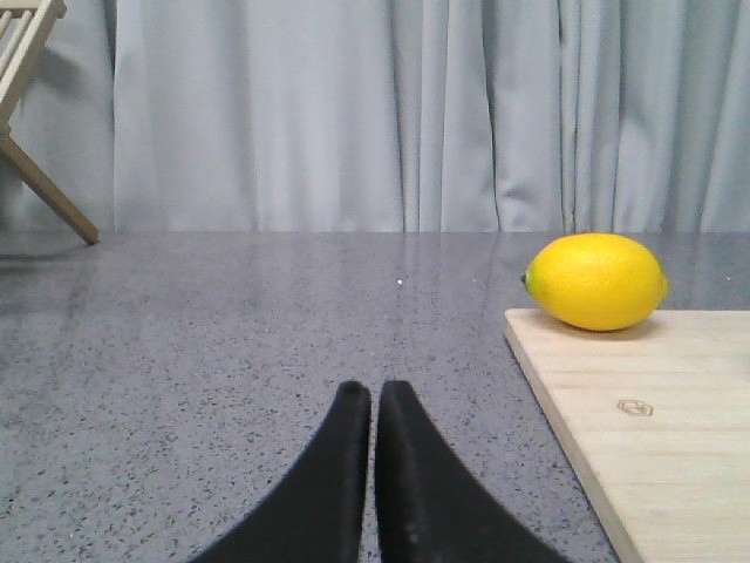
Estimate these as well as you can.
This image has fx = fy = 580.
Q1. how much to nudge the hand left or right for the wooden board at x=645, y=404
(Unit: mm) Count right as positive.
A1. 145

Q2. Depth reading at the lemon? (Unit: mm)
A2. 369

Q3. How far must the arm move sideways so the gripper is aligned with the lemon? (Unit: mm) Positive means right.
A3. 143

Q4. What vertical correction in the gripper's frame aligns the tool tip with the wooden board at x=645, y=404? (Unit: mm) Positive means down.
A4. 108

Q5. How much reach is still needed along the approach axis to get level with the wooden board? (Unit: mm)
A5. 162

